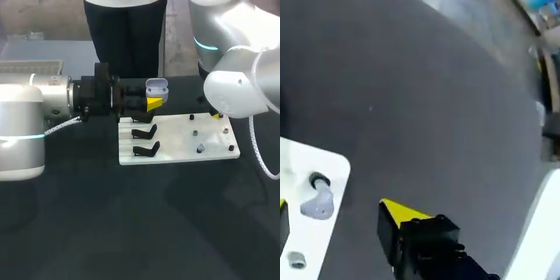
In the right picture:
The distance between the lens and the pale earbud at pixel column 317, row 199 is 9.7 centimetres.
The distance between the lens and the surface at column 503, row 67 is 27.0 centimetres.
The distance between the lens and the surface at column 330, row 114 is 13.0 centimetres.
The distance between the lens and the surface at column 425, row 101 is 18.0 centimetres.
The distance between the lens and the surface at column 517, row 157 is 28.3 centimetres.
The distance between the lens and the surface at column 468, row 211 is 21.7 centimetres.
